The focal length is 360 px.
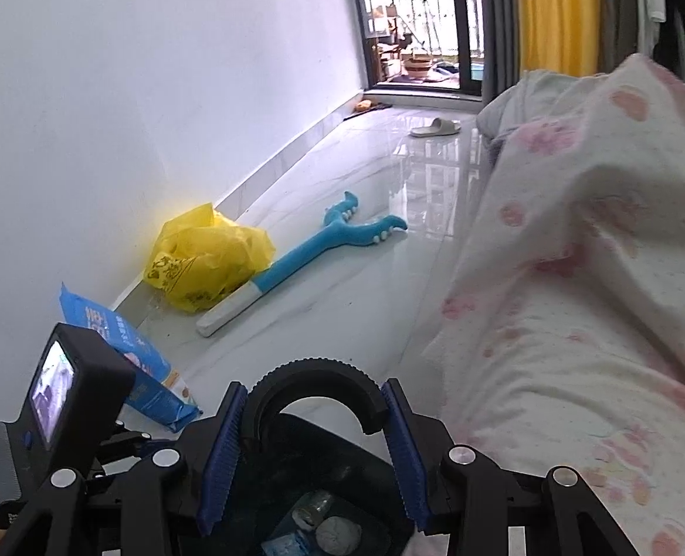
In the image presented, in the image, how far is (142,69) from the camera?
0.73 metres

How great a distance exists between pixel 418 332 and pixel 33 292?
89.2cm

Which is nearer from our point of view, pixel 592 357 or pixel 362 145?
pixel 592 357

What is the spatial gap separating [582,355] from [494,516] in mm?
199

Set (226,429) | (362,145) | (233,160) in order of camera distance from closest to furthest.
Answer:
1. (226,429)
2. (233,160)
3. (362,145)

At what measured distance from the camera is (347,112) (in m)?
1.87

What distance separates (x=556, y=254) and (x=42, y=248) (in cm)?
91.9

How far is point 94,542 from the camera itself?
49 millimetres

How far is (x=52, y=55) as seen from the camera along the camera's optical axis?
1.590 ft

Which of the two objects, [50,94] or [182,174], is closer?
[50,94]

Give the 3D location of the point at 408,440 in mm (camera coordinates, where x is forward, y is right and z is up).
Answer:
(86, 18, -42)

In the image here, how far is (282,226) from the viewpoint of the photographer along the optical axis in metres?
1.16

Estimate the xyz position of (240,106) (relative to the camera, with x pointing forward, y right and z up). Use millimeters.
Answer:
(1120, -344, 603)

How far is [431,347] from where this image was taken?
0.75 metres

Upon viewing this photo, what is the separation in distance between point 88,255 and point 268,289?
481 mm

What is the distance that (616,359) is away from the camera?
188 millimetres

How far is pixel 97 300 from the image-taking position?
77.5cm

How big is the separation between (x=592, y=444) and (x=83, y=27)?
1.08 meters

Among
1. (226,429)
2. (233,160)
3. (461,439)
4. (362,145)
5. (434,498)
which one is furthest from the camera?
(362,145)

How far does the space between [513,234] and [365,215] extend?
89.6cm

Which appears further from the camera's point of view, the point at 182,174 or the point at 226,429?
the point at 182,174

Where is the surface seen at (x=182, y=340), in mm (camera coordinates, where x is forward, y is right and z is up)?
(845, -405, -157)

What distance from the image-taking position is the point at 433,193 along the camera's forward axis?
1.19m
